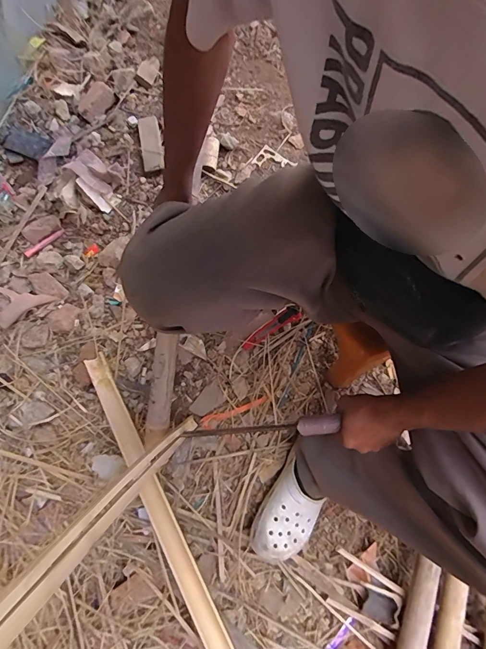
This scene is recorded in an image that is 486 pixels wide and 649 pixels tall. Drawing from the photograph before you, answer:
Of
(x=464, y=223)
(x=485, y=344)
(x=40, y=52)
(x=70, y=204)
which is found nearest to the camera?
(x=464, y=223)

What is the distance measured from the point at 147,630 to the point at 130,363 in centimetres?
48.9

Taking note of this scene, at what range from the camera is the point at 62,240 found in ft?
2.79

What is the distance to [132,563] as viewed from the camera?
0.70m

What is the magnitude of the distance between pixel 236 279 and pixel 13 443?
0.67m

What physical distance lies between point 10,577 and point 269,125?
1.10 m

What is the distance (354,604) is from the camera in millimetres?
662

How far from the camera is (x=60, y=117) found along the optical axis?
0.90m

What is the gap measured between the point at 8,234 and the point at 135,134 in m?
0.37

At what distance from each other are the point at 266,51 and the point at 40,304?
826 millimetres

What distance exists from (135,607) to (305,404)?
1.601 ft

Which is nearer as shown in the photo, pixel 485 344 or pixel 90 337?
pixel 485 344

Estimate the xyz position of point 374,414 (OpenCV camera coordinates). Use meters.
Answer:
(0.184, 0.125, 0.514)

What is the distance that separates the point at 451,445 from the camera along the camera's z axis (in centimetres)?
45.5

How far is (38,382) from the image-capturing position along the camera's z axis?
766 mm

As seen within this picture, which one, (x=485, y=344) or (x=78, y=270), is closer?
(x=485, y=344)

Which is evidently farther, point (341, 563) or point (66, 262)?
point (66, 262)

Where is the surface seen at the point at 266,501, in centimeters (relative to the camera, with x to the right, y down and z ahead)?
(4.4, 32.9, 68.2)

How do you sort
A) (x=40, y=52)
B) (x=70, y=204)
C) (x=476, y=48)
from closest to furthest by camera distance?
(x=476, y=48), (x=70, y=204), (x=40, y=52)

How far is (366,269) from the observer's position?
1.461ft

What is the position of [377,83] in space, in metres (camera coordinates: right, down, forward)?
(0.091, -0.164, 0.250)

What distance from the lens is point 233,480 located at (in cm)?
74.2

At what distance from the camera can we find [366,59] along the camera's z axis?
0.25 m
